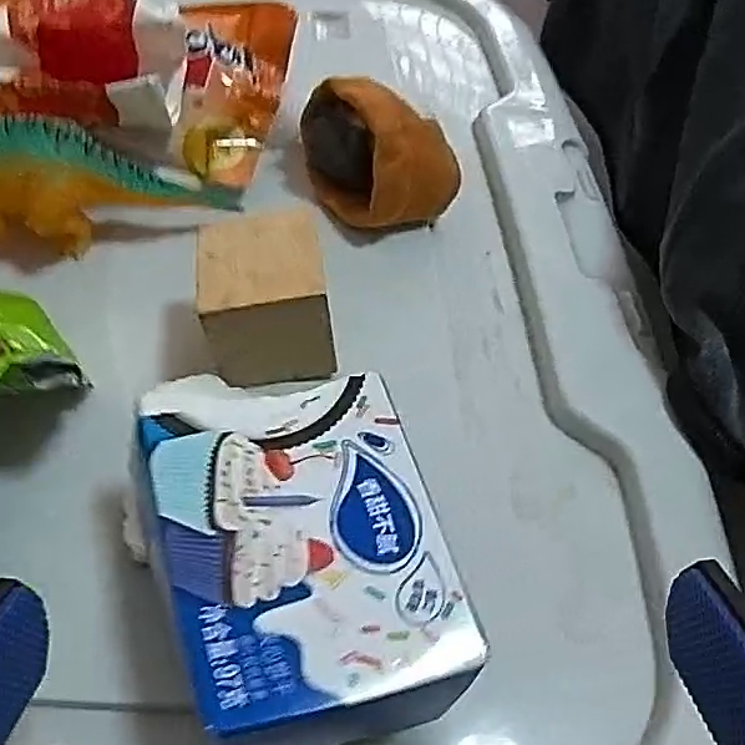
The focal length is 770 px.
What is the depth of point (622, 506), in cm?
22.1
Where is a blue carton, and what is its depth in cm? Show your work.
Position in the image: (298, 552)
Opposite edges: (167, 593), (433, 510)
Span in pixels = √((433 − 167)² + (593 − 510)²) = 279 px
True span ≈ 5.4 cm
Depth = focal length × true span / span in pixels = 770 × 5.4 / 279 = 14.9 cm
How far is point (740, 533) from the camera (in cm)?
25.2
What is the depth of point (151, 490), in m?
0.151
